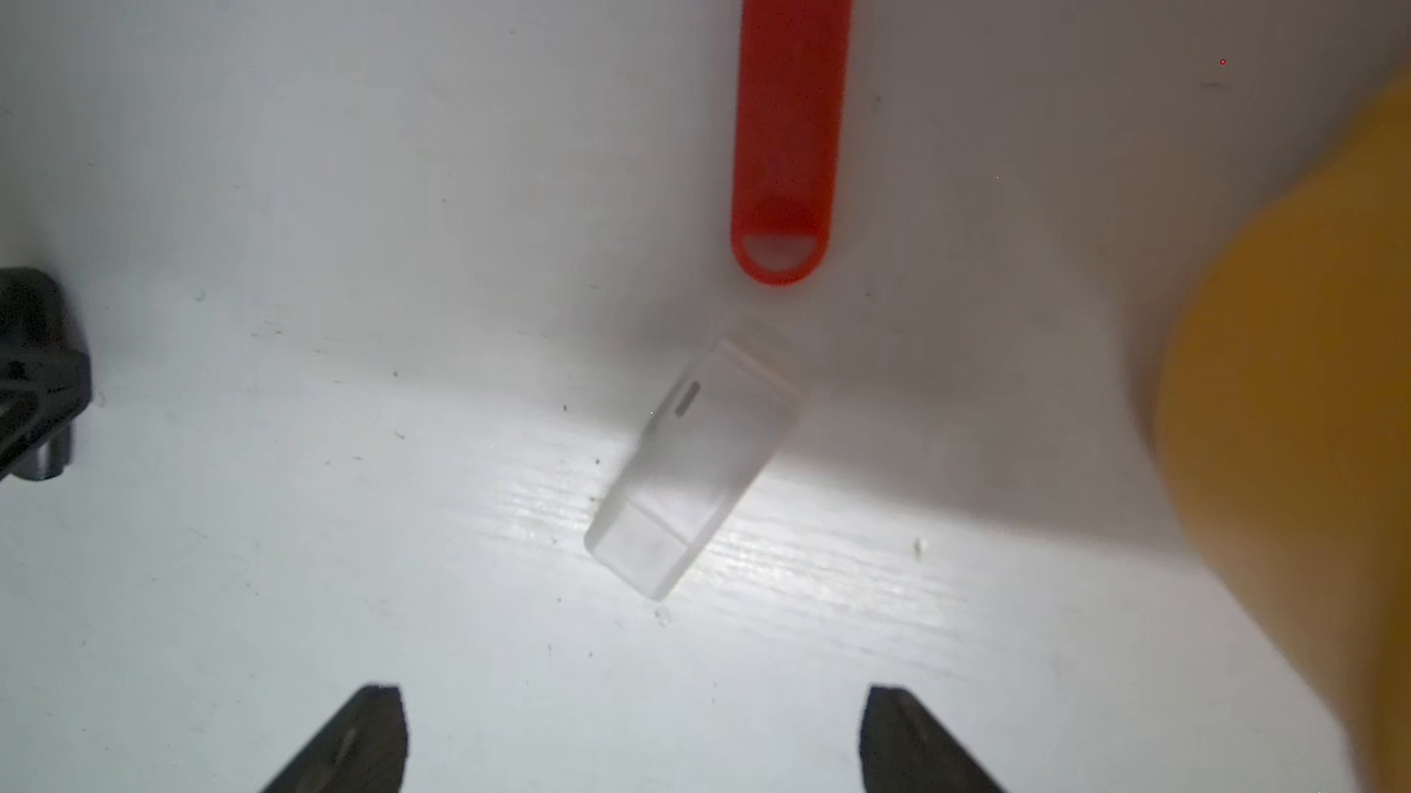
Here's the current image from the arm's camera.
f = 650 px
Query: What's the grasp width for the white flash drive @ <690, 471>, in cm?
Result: 2.3 cm.
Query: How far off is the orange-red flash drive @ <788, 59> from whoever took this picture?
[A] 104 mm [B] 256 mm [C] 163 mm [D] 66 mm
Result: A
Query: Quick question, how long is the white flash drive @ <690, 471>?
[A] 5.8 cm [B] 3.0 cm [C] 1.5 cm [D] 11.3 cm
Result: A
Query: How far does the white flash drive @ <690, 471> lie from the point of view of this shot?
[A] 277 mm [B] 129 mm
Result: B
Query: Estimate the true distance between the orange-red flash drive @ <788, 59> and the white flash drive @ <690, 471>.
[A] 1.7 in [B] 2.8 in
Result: B
